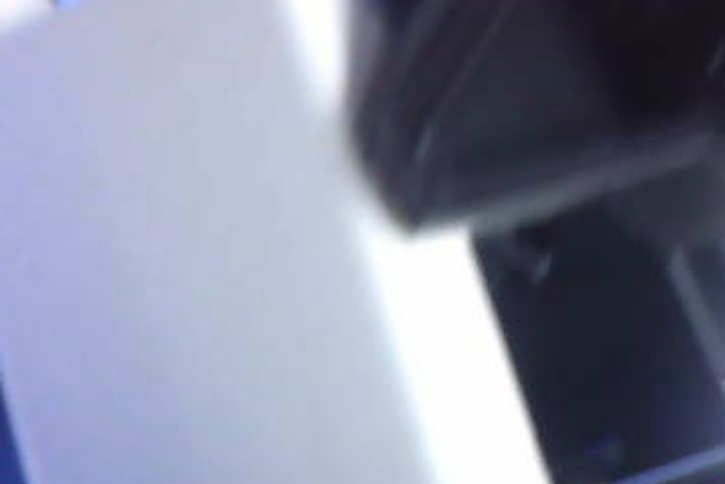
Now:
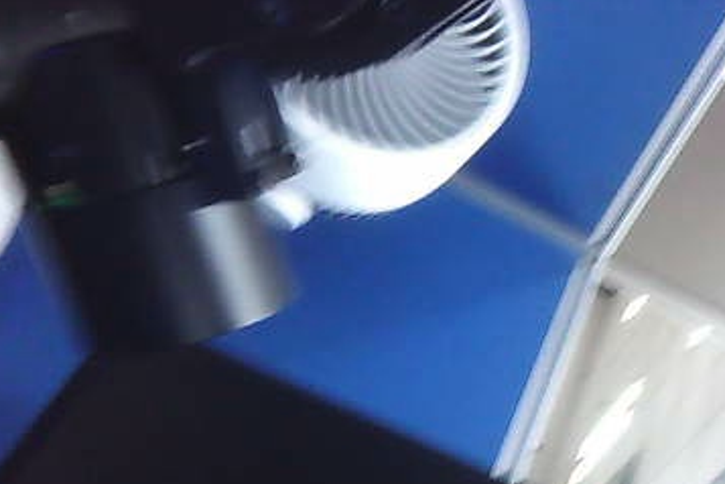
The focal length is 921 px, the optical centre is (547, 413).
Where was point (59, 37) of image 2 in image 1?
moved
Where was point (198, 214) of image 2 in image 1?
moved
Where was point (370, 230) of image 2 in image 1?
hidden
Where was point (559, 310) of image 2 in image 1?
hidden
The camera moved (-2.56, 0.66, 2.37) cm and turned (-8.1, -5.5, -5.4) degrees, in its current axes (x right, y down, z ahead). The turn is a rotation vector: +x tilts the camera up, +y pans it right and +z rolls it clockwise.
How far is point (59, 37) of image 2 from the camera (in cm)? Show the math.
Same point in image 1: it moved, so can't triangulate
Estimated depth ≈ 20.7 cm
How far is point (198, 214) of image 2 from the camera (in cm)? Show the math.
Same point in image 1: it moved, so can't triangulate
Estimated depth ≈ 23.2 cm
